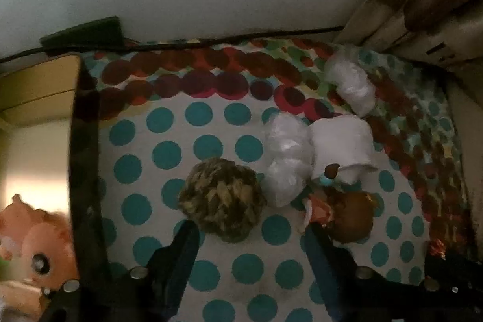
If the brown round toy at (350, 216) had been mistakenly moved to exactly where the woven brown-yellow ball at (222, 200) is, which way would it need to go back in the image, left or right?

Right.

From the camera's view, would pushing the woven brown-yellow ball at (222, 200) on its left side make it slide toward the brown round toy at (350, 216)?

Yes.

